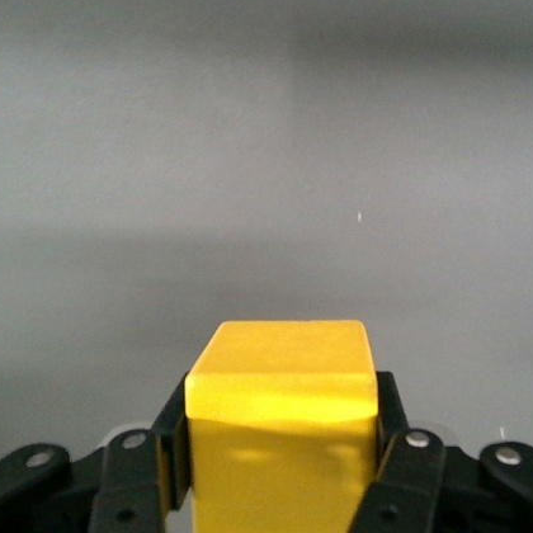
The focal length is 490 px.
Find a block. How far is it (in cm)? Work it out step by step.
Location: (279, 392)
Opposite edges: (189, 427), (375, 427)
Apparent span = 375 − 189 = 186 px
Real span ≈ 4.9 cm
Distance = focal length × real span / apparent span = 490 × 4.9 / 186 = 12.9 cm
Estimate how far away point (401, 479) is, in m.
0.097
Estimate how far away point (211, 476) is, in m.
0.134
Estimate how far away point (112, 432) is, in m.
0.461
